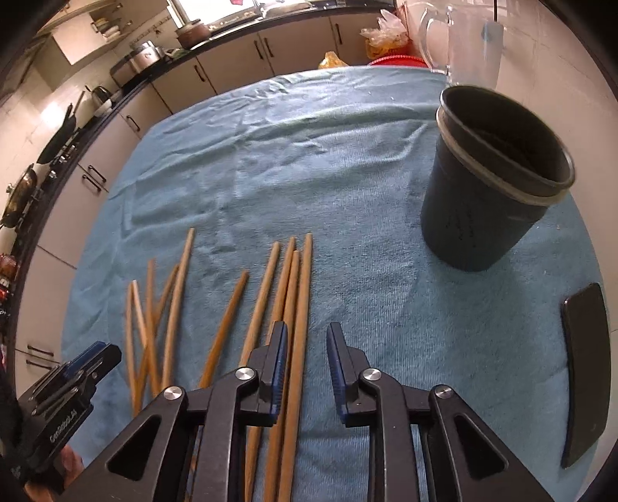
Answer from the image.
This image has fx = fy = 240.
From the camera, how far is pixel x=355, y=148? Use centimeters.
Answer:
About 20.7 cm
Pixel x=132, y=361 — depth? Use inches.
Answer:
About 6.5 in
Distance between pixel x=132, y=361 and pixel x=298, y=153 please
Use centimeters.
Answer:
About 26.0 cm
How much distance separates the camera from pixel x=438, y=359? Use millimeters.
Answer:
About 124 mm
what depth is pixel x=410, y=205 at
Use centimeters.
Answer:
About 17.1 cm
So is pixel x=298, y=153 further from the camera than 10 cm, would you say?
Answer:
Yes
